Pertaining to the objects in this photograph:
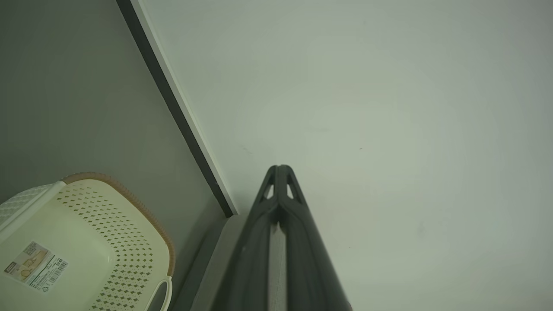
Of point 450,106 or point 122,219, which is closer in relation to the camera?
point 122,219

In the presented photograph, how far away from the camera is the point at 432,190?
645mm

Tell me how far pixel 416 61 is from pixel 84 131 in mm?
795

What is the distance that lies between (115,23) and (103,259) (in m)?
0.577

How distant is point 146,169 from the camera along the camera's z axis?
584 mm

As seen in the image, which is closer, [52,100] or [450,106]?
[52,100]

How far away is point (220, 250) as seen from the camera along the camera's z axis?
680mm

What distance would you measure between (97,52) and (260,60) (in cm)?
38.7

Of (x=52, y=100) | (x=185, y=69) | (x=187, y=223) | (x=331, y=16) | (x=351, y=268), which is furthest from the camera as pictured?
(x=351, y=268)

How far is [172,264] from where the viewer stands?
0.438 meters

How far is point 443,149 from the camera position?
0.577 meters

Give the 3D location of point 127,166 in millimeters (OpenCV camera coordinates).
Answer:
(-390, 1, 525)

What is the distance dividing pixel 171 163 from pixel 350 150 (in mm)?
573

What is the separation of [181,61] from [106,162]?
32.2cm

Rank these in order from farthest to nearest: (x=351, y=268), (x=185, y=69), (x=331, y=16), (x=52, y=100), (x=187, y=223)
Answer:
(x=351, y=268) → (x=187, y=223) → (x=185, y=69) → (x=331, y=16) → (x=52, y=100)

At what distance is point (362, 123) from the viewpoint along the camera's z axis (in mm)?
618

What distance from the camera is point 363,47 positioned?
1.671ft

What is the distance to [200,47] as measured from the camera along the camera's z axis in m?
0.533

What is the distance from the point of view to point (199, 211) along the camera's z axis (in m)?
0.779

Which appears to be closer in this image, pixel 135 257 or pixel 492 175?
pixel 135 257

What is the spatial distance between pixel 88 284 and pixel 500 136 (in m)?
1.031

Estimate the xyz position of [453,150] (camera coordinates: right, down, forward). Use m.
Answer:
(0.494, -0.046, 0.569)

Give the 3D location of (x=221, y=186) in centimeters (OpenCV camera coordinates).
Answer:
(-21.8, 8.0, 80.0)
